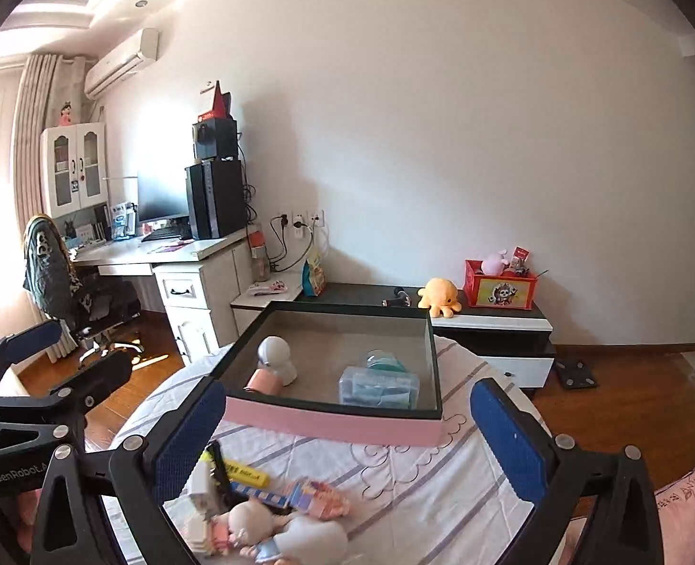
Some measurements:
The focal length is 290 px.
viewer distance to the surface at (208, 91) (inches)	44
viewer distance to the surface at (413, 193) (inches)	54
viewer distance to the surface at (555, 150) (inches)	44
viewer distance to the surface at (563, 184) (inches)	46
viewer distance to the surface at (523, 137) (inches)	45
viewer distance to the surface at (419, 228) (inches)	56
